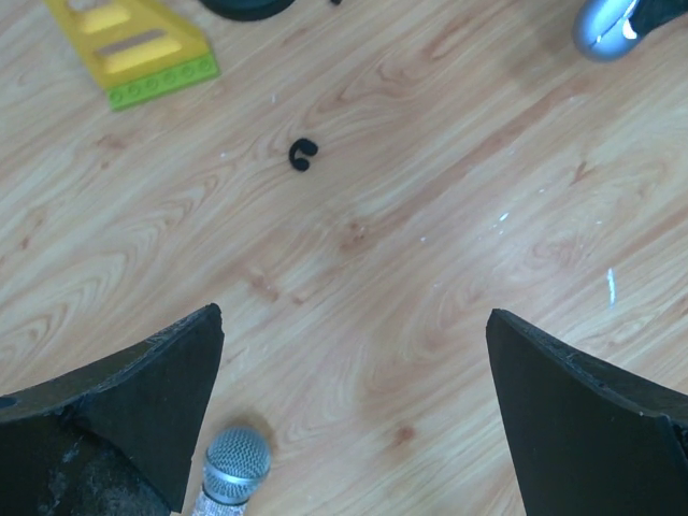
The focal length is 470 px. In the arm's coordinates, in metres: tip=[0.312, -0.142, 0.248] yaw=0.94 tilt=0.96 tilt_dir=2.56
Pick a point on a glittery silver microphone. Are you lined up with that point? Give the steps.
Glittery silver microphone: at (238, 456)
Going straight down, the gripper lands at: (371, 303)
Error right in the picture ≈ -0.095 m
Error up in the picture ≈ -0.114 m
Picture right, in the arm's axes = (cos(yaw), sin(yaw)) = (cos(0.94), sin(0.94)) = (0.590, 0.808)
Picture up, in the arm's axes = (-sin(yaw), cos(yaw)) = (-0.808, 0.590)
Move = error right × picture right + error up × picture up = -0.095 × (0.590, 0.808) + (-0.114) × (-0.808, 0.590) = (0.036, -0.144) m
Target = tip + move = (0.312, -0.142) + (0.036, -0.144) = (0.348, -0.286) m
Distance to move = √(0.036² + (-0.144)²) = 0.148 m
Lined up (within 0.02 m)? 0.148 ≥ 0.02, so no
